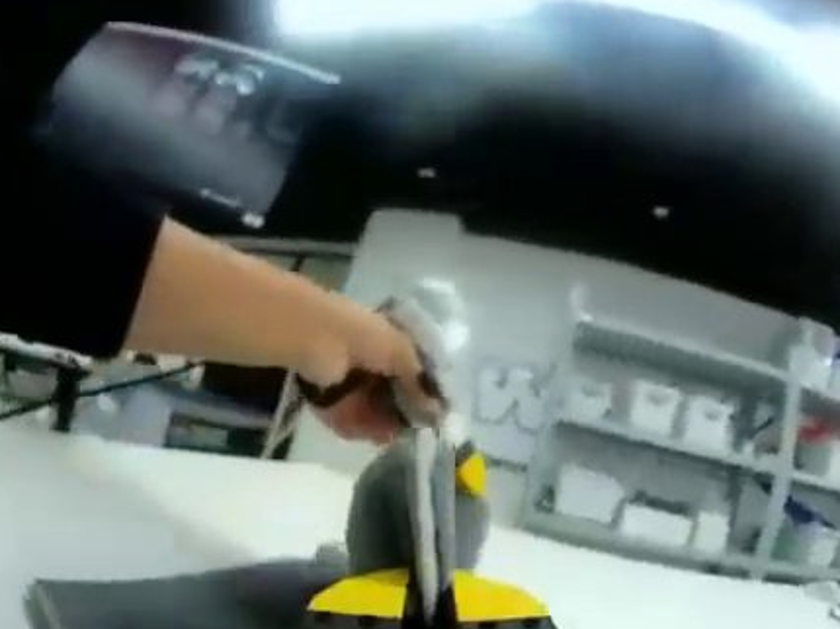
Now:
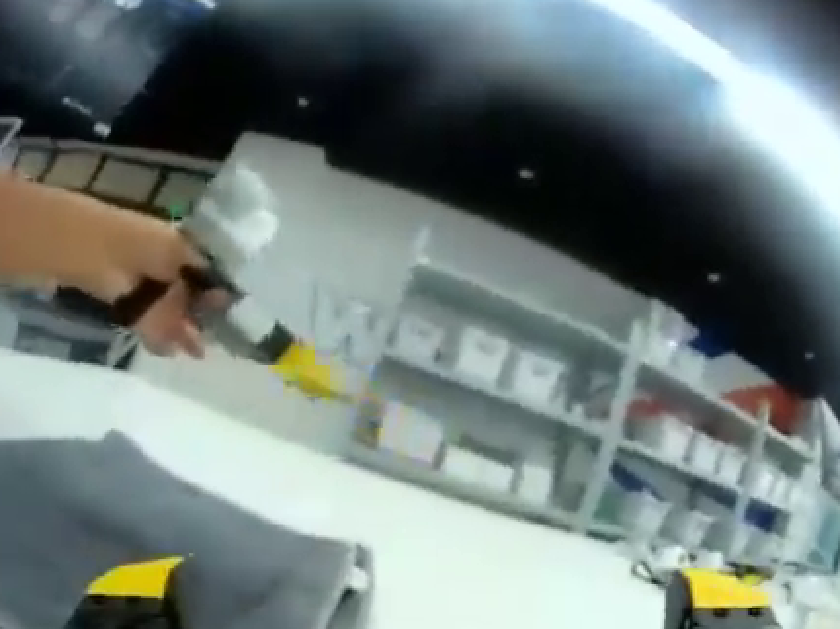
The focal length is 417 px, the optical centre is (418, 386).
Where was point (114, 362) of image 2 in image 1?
[271, 449]
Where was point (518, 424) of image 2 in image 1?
[689, 471]
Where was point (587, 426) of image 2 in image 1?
[758, 464]
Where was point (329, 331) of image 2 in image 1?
[495, 400]
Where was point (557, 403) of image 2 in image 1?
[728, 444]
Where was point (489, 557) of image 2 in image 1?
[714, 626]
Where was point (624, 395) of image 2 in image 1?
[790, 425]
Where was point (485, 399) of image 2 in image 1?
[656, 450]
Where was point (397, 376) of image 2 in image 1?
[568, 437]
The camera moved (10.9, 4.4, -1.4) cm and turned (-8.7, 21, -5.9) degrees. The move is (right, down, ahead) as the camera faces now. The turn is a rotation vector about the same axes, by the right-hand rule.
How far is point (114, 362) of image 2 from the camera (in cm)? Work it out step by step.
In image 1: (271, 449)
Lens distortion: too large to triangulate
Depth by eye ~ 226.6 cm
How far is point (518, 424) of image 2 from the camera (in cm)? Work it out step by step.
In image 1: (689, 471)
Lens distortion: too large to triangulate
Depth by eye ~ 293.9 cm
